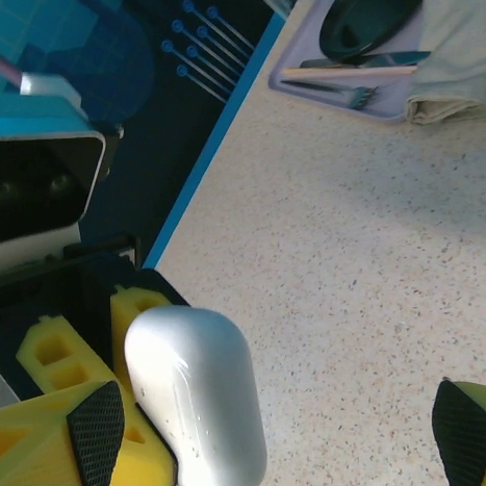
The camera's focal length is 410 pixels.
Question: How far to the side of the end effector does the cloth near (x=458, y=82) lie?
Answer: 15.0 cm to the right

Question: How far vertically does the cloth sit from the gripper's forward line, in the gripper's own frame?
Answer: 5.0 cm up

